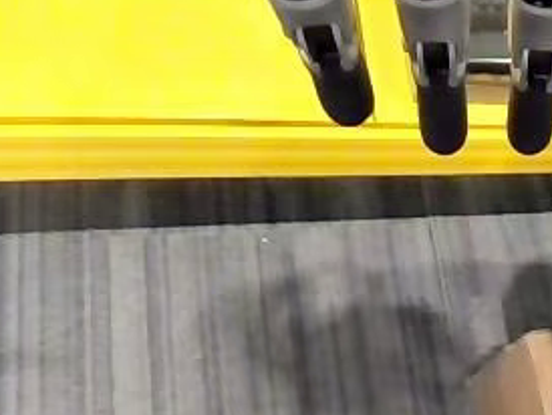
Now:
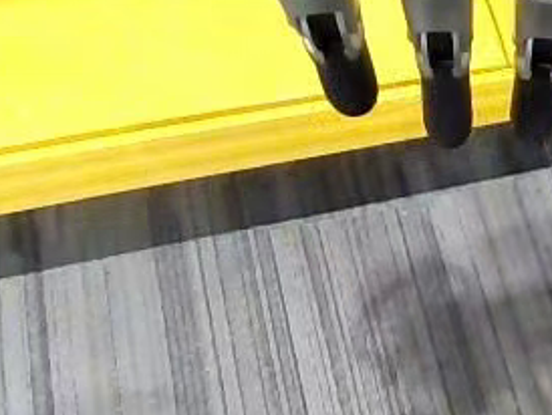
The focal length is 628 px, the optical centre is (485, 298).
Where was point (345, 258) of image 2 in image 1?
[192, 279]
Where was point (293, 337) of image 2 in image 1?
[116, 356]
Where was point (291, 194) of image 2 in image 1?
[143, 201]
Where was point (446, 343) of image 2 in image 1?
[286, 383]
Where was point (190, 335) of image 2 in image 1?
out of view
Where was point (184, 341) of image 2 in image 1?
out of view
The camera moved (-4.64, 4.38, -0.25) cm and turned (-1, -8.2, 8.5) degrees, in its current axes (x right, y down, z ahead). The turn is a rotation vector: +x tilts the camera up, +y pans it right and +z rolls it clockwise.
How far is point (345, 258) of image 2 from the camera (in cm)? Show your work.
Same point in image 1: (192, 279)
Lens distortion: small
Without the rotation = (192, 279) rotated by (1, 8.2, -8.5) degrees = (295, 304)
Shift in x = 295 - 345 = -50 px
Pixels from centre = 295 - 485 = -190 px
Depth = (focal length * move right - pixels from centre * move ahead) / shift = (628 * (-4.64) - (-190) * (-0.25)) / (-50) = (-2913.92 - 47.5) / (-50) = -2961.42 / (-50) = 59.2 cm
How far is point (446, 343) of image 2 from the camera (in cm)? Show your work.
Same point in image 1: (286, 383)
Lens distortion: small
Without the rotation = (286, 383) rotated by (1, 8.2, -8.5) degrees = (395, 390)
Shift in x = 395 - 446 = -51 px
Pixels from centre = 395 - 485 = -90 px
Depth = (focal length * move right - pixels from centre * move ahead) / shift = (628 * (-4.64) - (-90) * (-0.25)) / (-51) = (-2913.92 - 22.5) / (-51) = -2936.42 / (-51) = 57.6 cm
